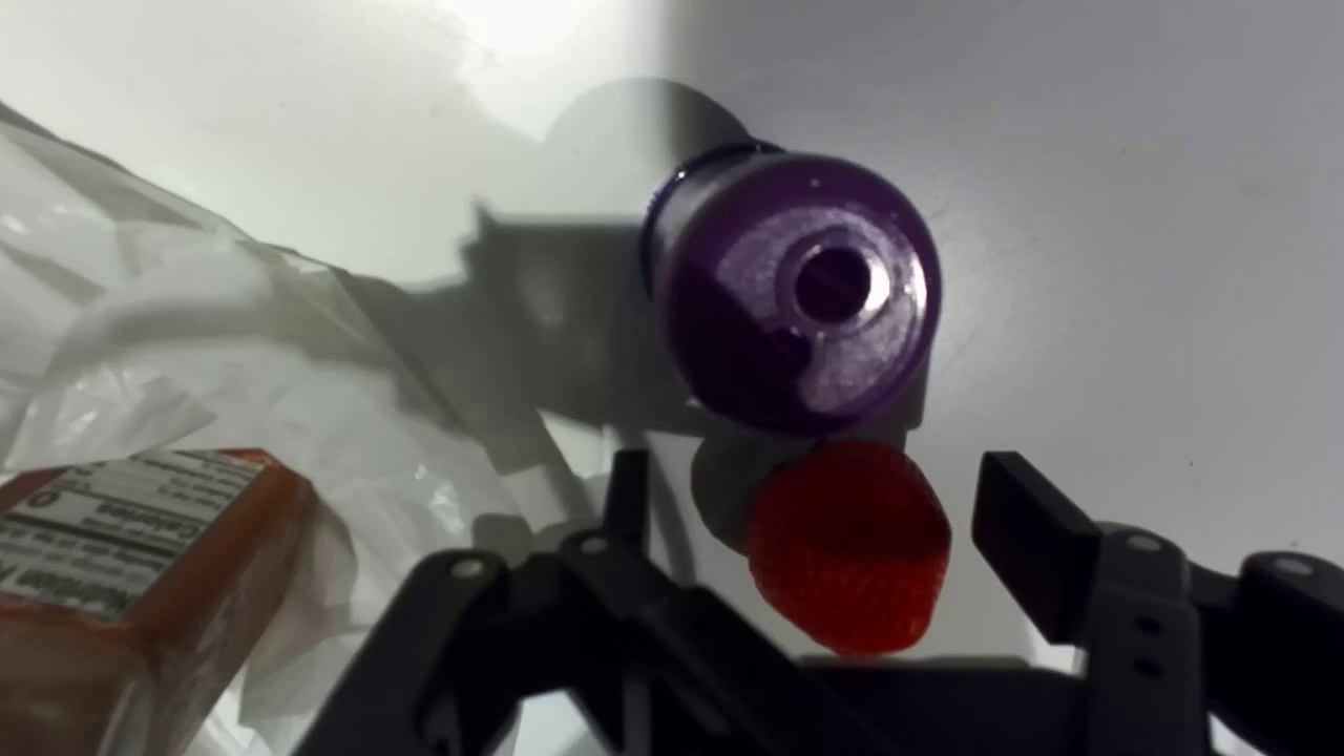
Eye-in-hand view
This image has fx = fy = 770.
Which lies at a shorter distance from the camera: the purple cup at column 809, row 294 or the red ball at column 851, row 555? purple cup
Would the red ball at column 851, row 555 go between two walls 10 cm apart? Yep.
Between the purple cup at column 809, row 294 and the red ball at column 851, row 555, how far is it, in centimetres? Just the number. 6
